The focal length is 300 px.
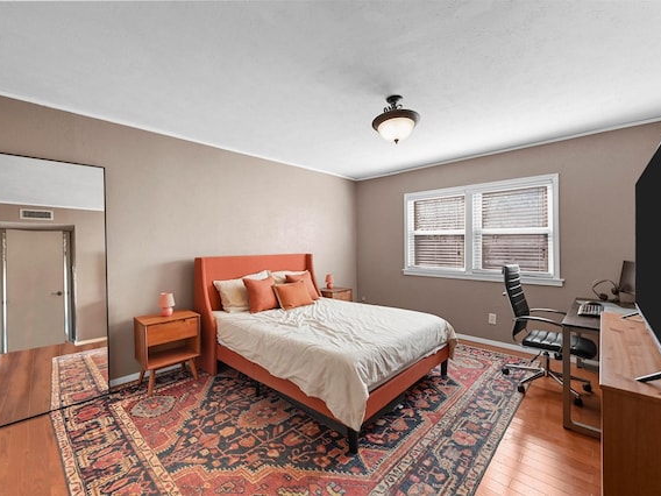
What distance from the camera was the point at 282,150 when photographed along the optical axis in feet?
12.9

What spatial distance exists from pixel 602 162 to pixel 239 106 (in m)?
3.79

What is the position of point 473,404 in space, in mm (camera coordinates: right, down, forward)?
(1205, 1326, 2589)

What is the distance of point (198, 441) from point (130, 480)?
0.42m

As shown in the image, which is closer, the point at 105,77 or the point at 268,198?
the point at 105,77

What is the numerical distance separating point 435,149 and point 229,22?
9.69 feet

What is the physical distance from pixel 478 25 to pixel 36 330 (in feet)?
13.0

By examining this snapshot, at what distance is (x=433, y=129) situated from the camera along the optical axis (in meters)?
3.24

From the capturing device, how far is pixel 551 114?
9.58 feet

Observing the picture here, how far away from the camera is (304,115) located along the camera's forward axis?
2868mm

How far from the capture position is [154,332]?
9.14 feet

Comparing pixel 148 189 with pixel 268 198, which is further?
pixel 268 198

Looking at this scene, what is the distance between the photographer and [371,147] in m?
3.79

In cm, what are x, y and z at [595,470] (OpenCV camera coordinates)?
(159, 134, 185)

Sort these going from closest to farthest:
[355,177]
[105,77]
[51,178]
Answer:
1. [105,77]
2. [51,178]
3. [355,177]

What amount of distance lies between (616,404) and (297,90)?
8.47 ft

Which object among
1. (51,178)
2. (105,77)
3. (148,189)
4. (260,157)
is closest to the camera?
(105,77)

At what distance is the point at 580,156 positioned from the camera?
135 inches

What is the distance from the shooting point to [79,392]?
263cm

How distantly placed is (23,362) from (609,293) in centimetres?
557

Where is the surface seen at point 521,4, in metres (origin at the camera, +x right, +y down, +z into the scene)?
(0.98, -1.25, 1.56)

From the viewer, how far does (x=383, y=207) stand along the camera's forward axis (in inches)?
206
